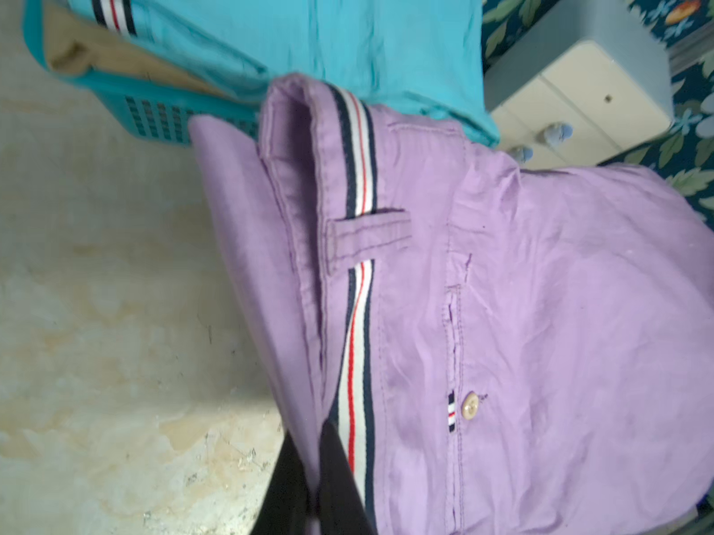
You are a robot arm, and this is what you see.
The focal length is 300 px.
camera depth of point 337,218 (m) = 0.096
nearer item, point 571,258 vs point 201,347 = point 571,258
distance from camera to point 75,492 (m) = 0.197
which nearer point 112,147 vs point 36,443 = point 36,443
camera depth of point 225,422 (m) = 0.254
